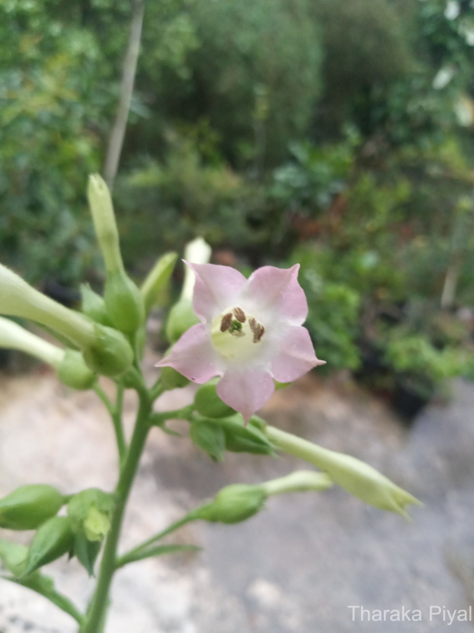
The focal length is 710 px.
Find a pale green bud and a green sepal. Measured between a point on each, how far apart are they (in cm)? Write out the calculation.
Pale green bud: at (347, 472), depth ≈ 15.3 cm
Green sepal: at (234, 504), depth ≈ 16.1 cm
Difference in the image plane ≈ 2.6 cm
Depth difference = 16.1 − 15.3 = 0.8 cm
Straight-line distance = √(difference in the image plane² + depth difference²) = √(2.6² + 0.8²) = 2.7 cm
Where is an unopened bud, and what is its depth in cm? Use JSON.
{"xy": [105, 222], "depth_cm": 15.3}
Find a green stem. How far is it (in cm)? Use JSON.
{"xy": [155, 538], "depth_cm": 16.2}
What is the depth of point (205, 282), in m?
0.115
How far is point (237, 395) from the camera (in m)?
0.116
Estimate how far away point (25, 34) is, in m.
0.164
